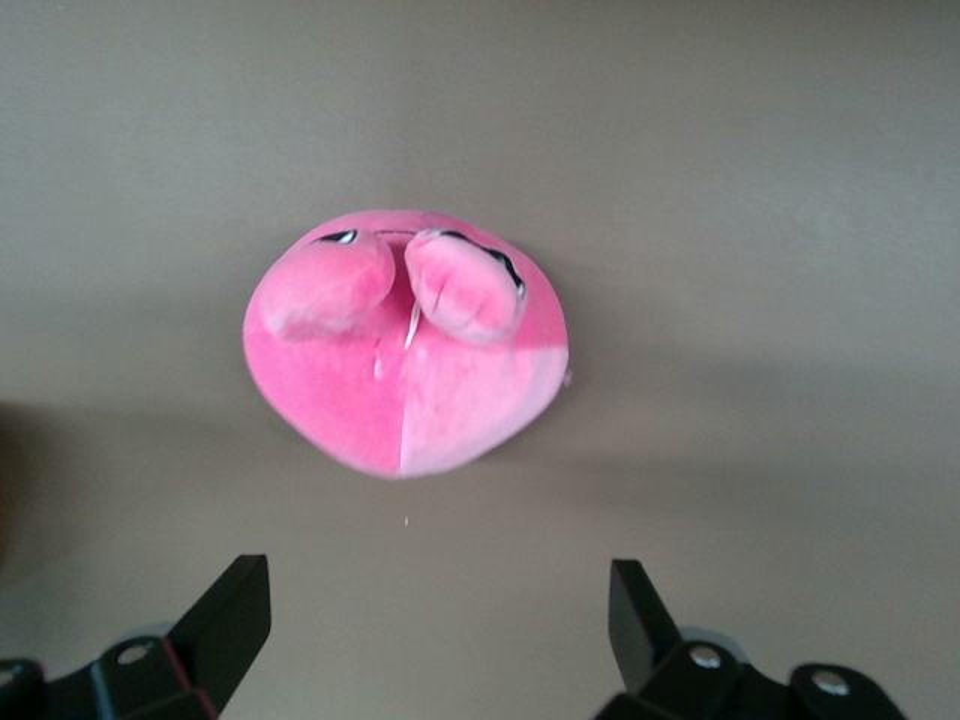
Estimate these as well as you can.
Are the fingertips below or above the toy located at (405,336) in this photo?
The fingertips appear below the toy located at (405,336) in the photo.
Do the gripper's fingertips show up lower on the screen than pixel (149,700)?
No.
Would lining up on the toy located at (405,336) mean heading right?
No.
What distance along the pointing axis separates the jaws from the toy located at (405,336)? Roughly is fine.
Looks like 4 inches.
